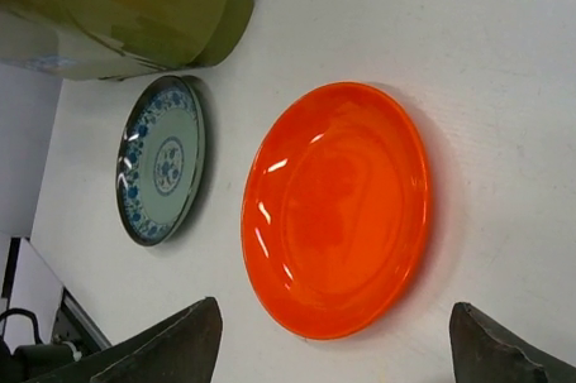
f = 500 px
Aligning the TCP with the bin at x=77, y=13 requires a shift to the left.
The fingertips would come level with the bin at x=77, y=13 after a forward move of 24.3 centimetres.
